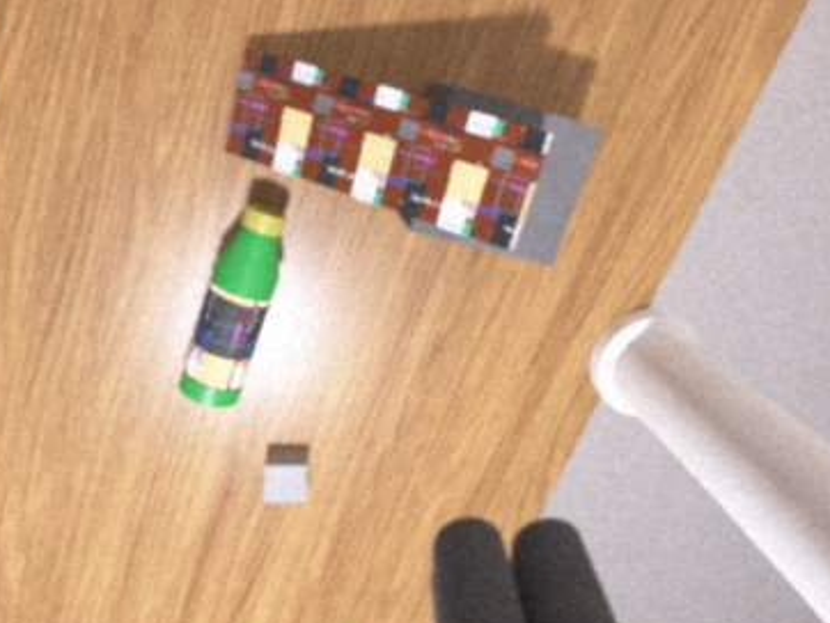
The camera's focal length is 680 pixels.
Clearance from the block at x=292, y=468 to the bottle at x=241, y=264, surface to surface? 0.06m
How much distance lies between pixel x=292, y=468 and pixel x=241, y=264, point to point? 0.18m
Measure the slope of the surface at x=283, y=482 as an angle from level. 0°
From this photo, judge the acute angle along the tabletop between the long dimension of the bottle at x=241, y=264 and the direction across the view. 68°
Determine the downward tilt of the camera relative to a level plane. 68°
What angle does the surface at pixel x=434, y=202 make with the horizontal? 31°
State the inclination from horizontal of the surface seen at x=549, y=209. 0°
